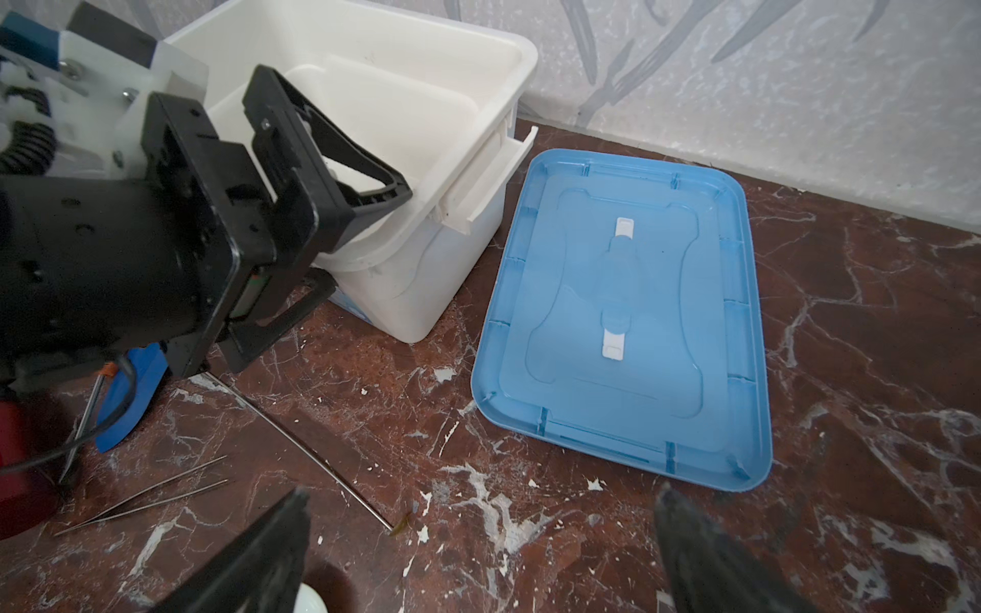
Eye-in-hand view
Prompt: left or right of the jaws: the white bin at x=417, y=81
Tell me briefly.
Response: Looks like left.

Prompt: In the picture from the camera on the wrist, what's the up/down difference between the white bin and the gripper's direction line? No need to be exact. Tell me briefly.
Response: Looks like 12 centimetres up.

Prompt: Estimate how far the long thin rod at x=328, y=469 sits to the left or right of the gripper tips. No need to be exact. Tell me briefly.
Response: Roughly 13 centimetres to the left.

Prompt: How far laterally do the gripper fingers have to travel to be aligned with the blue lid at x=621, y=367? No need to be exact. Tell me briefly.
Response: Something like 14 centimetres to the right.

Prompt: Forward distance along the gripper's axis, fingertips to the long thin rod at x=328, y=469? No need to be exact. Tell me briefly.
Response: 15 centimetres along the approach axis.

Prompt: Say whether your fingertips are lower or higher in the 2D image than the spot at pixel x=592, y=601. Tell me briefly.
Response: The fingertips are higher in the 2D image.

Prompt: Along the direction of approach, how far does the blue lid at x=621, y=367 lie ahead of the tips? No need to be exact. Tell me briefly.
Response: 20 centimetres in the pointing direction.

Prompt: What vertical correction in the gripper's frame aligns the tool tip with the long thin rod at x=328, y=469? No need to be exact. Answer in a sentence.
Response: Shift 16 centimetres down.

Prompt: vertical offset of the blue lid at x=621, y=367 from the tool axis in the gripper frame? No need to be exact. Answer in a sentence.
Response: Move the gripper 10 centimetres down.

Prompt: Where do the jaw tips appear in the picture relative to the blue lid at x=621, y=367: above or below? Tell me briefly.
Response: In the picture, the jaw tips are below the blue lid at x=621, y=367.

